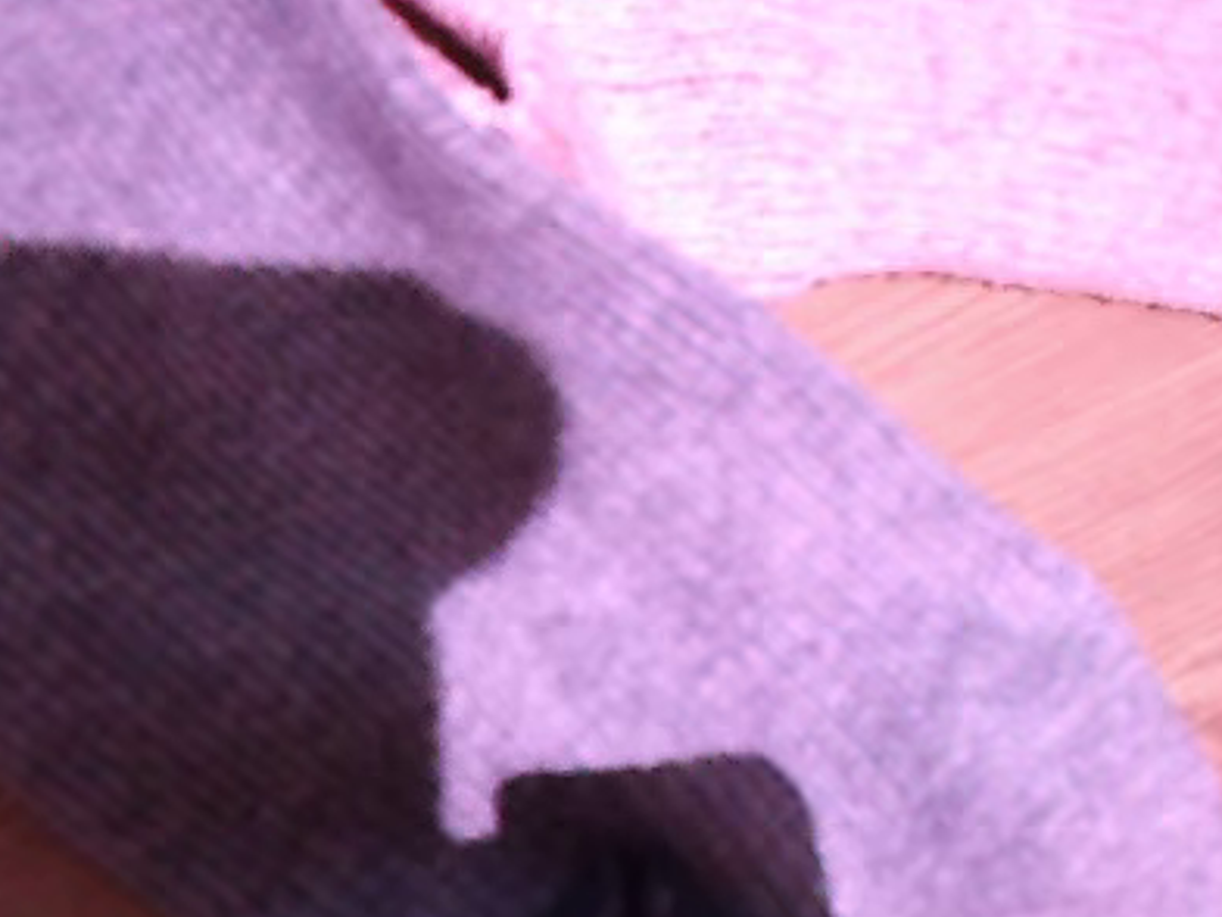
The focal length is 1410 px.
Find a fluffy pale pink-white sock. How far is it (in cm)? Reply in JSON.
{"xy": [1067, 51], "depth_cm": 15.8}
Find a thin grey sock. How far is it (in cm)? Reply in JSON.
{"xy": [815, 513], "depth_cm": 13.8}
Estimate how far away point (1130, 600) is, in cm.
15.3
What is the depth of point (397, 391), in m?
0.135
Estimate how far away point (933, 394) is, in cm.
15.2
